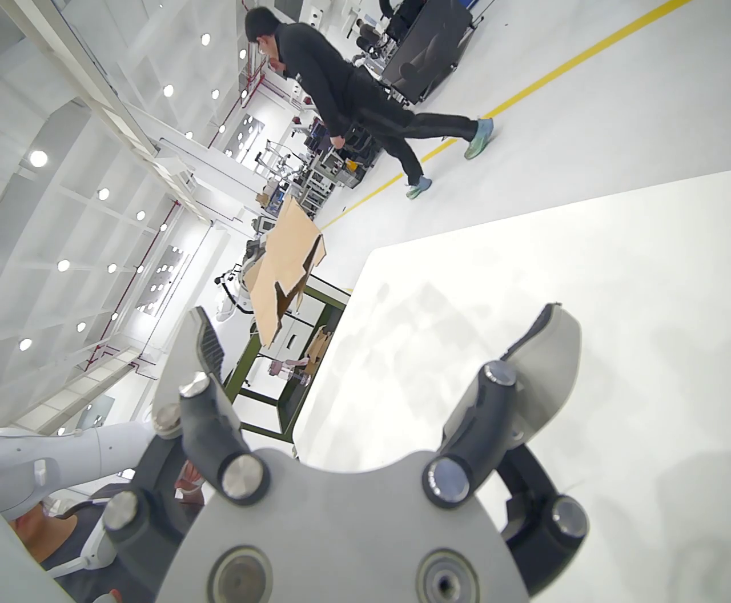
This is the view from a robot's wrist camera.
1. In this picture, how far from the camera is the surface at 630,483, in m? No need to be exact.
Approx. 0.17 m.
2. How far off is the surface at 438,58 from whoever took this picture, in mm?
Approx. 2684 mm.
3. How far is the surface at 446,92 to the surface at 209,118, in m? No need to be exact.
Approx. 5.35 m.
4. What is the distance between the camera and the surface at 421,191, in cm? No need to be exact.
Approx. 220 cm.
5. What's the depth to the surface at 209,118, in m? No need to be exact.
Approx. 5.68 m.
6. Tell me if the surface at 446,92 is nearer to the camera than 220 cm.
No.
